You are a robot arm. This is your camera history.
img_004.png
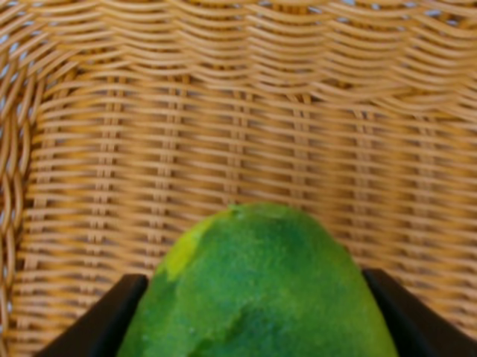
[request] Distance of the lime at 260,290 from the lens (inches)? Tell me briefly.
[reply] Maybe 3.3 in.
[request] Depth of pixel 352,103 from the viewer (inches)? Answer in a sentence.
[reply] That's 7.4 in.
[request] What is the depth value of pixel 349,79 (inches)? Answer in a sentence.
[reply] That's 7.1 in.
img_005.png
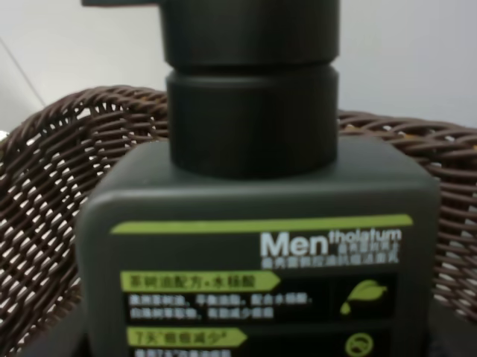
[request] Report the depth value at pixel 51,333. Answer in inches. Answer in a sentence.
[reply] It's 3.9 in away.
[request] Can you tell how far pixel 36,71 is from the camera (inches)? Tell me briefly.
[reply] Depth: 24.5 in.
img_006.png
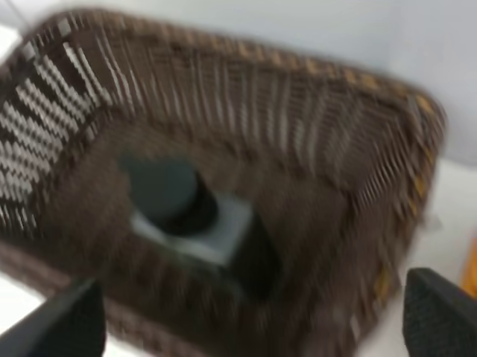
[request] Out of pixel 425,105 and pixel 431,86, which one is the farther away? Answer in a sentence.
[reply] Pixel 431,86 is farther.
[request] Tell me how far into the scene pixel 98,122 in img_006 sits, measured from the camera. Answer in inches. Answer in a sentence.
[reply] It's 19.9 in away.
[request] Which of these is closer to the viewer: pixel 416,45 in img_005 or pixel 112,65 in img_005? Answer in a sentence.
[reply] Pixel 416,45 in img_005 sits closer.
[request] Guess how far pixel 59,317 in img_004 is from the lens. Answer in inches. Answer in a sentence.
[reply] I'd say 7.6 in.
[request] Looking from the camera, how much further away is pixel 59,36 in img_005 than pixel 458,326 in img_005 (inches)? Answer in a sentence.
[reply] My estimate is 18.9 in.
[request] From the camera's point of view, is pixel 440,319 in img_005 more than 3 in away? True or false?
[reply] true
